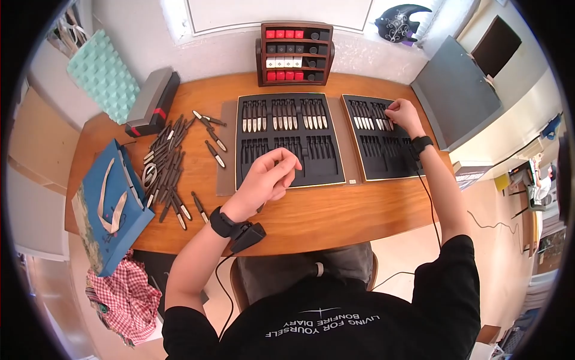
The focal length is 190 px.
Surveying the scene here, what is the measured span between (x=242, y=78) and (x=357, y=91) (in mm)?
337

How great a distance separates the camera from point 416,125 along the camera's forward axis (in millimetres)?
335

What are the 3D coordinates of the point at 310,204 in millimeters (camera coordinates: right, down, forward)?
(43, 52, 375)

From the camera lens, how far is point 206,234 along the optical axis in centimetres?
27.7

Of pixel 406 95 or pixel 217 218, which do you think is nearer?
pixel 217 218

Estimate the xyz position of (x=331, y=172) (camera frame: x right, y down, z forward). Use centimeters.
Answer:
(8.7, -1.4, 37.9)

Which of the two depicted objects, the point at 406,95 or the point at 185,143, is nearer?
the point at 185,143

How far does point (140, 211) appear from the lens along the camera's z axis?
0.949 feet

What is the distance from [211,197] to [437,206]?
48.6cm

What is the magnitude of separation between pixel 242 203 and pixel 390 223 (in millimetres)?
334

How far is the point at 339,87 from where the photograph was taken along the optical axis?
0.481 m

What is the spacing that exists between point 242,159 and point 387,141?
1.168 feet

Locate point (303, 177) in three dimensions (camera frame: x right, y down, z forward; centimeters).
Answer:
(2.8, -0.4, 37.2)

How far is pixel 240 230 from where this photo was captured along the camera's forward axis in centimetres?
29.5

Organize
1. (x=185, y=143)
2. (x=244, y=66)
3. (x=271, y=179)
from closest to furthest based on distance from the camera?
(x=271, y=179) < (x=185, y=143) < (x=244, y=66)

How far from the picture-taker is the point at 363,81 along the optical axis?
1.639 ft

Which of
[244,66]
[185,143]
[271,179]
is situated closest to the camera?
[271,179]

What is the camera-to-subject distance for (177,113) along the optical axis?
418 mm

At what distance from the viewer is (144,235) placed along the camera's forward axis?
316mm

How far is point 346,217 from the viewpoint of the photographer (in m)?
0.366

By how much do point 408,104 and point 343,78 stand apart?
0.229 metres

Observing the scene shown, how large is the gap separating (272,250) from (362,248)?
1.132ft

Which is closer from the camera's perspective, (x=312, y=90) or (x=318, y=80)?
(x=318, y=80)
